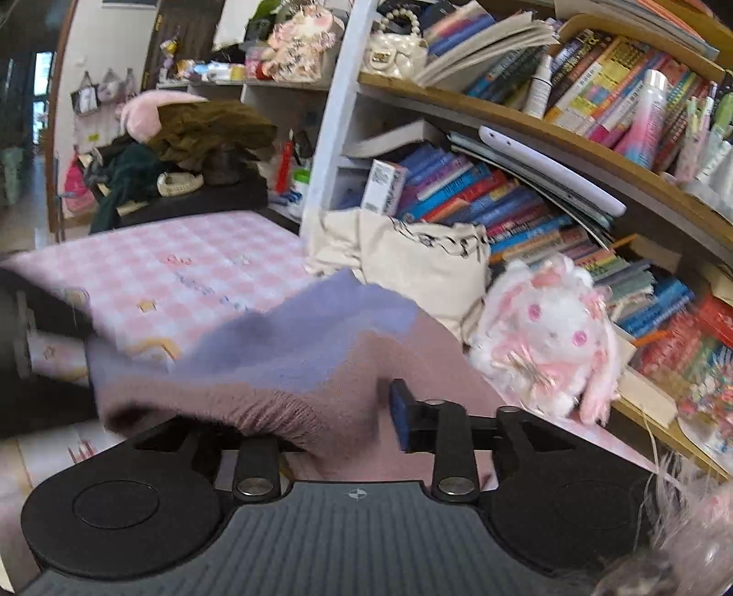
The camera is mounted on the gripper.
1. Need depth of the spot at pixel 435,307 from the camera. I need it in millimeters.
About 464 millimeters from the camera.
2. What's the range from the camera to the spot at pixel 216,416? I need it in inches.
Approximately 3.0 inches.
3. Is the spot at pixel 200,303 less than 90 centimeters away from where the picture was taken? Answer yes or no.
yes
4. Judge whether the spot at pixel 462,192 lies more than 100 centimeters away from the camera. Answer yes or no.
no
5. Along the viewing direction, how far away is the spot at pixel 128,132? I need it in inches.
The spot at pixel 128,132 sits about 25.4 inches away.
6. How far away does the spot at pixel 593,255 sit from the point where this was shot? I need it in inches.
It's 16.5 inches away.
